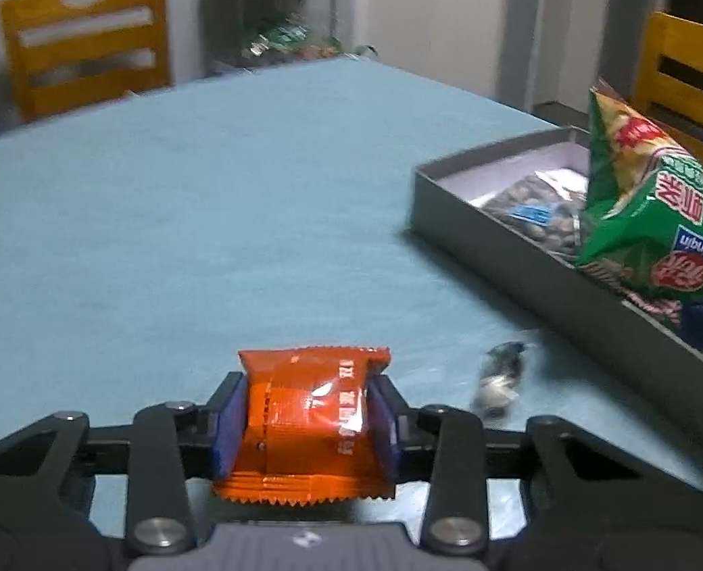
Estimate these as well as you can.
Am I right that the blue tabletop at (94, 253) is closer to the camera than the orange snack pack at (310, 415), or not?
no
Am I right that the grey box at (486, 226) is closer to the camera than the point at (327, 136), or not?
yes
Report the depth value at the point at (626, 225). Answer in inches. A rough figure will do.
approx. 8 in
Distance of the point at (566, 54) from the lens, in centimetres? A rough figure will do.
approx. 305 cm
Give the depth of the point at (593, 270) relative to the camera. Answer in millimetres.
approx. 198 mm
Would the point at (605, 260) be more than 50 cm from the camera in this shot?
no
